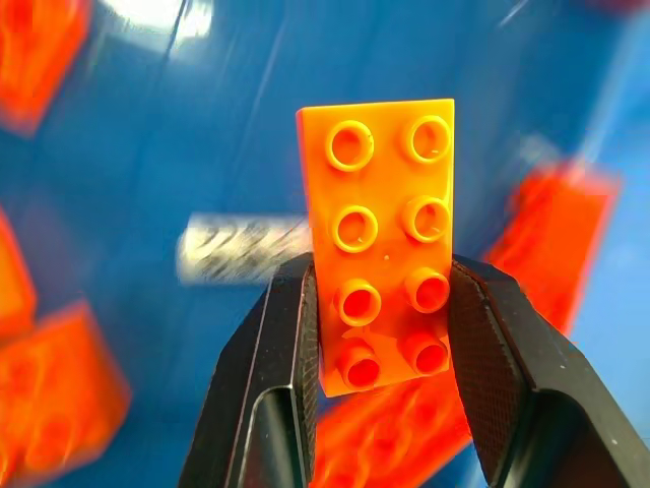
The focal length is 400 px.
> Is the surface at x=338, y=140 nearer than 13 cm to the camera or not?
Yes.
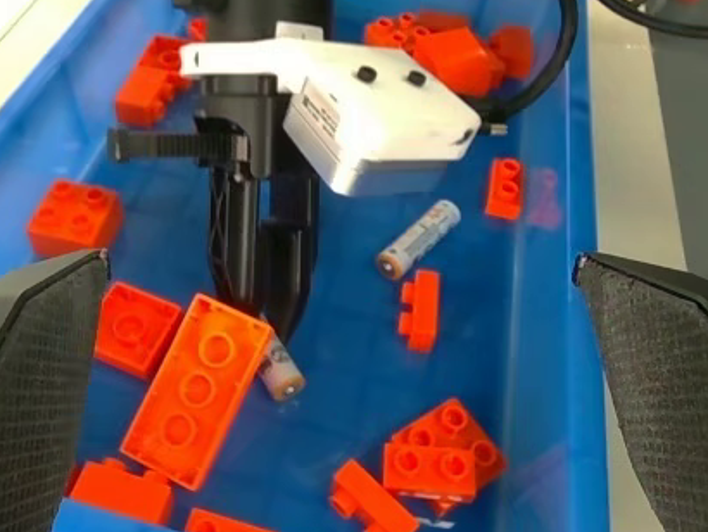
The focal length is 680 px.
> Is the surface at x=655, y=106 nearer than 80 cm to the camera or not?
Yes.
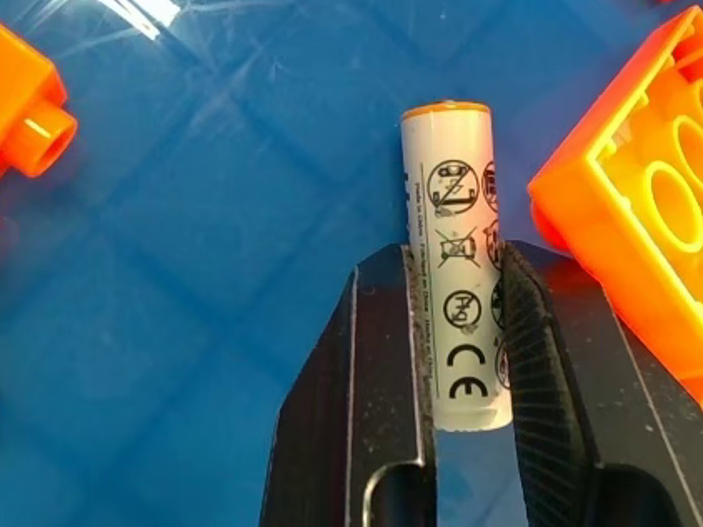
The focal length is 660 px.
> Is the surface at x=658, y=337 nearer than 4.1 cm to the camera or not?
No.
